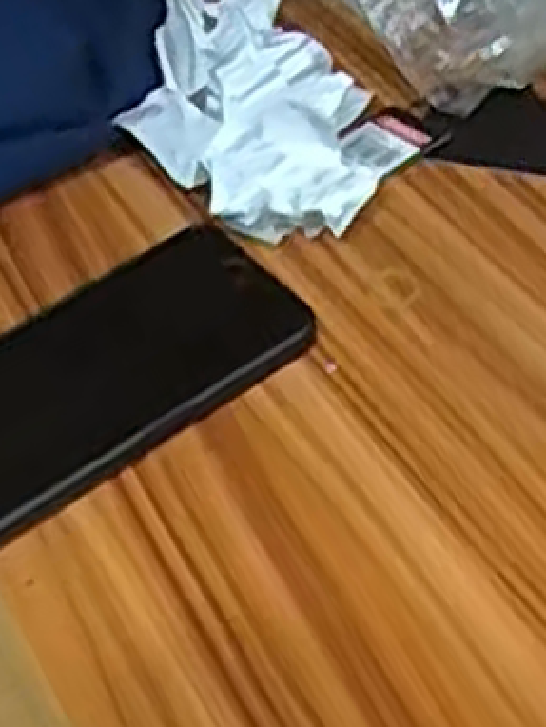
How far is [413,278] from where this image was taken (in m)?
0.532

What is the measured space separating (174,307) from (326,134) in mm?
101

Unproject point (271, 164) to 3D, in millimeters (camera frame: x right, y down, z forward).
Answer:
(-1, -80, 546)

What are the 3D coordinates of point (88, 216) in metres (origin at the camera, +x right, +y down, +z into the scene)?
(-0.078, -0.063, 0.579)

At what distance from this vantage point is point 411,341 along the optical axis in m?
0.513

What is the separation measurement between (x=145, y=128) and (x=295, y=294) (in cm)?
10.2

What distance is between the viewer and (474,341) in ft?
1.682

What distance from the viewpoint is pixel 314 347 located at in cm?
51.1

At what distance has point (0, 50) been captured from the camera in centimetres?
57.0

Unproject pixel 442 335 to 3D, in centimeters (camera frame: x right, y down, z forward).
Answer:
(6.4, -1.1, 51.4)

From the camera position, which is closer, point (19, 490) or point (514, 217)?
point (19, 490)

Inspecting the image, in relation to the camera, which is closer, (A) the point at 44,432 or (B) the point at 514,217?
(A) the point at 44,432

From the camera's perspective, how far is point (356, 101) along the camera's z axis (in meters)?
0.602

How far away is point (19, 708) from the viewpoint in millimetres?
432

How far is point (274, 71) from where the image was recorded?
58.0 centimetres

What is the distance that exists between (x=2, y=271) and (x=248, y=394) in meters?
0.131

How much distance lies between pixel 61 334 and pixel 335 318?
0.339 feet

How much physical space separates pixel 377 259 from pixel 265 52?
0.360 feet

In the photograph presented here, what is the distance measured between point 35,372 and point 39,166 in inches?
4.65

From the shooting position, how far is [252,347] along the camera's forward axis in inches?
19.77
